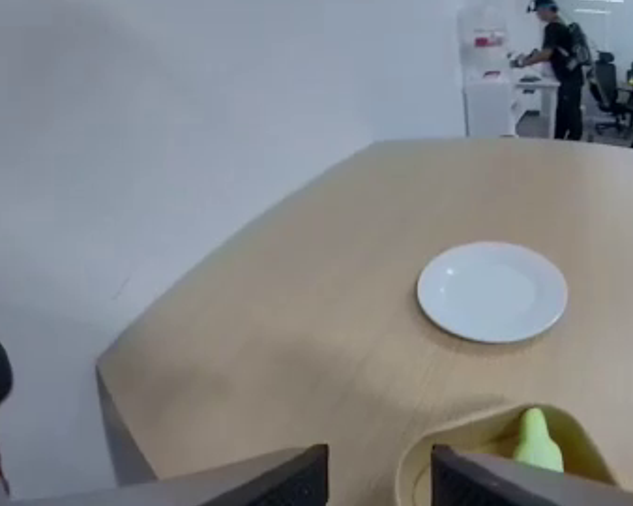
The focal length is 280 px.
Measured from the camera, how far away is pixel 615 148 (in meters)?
0.456

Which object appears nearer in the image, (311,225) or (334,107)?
(311,225)

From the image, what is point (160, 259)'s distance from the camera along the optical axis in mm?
536

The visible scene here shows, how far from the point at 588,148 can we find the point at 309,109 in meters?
0.722

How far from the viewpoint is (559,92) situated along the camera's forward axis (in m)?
1.879

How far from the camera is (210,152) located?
587 mm

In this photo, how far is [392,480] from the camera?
0.149m

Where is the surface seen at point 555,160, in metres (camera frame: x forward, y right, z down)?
(0.474, 0.497, -0.228)

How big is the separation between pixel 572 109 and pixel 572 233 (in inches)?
113.34

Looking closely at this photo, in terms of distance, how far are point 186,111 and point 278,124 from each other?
0.741 feet

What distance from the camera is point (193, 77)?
532 mm

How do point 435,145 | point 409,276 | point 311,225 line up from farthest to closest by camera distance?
point 435,145 → point 311,225 → point 409,276

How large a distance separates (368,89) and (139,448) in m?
1.067

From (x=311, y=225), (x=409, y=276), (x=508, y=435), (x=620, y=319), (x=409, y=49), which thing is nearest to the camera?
(x=508, y=435)

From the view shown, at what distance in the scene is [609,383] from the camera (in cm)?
12.6

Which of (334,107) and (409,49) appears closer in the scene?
(334,107)

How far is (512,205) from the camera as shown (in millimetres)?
376

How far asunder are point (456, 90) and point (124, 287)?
70.80 inches

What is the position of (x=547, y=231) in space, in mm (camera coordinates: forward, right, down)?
(298, 300, -41)

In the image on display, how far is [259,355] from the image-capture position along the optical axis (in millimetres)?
305

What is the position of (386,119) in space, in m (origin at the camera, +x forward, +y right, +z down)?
(1.012, 0.241, -0.507)

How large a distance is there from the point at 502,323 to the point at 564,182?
37.8 cm

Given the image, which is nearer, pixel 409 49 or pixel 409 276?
pixel 409 276
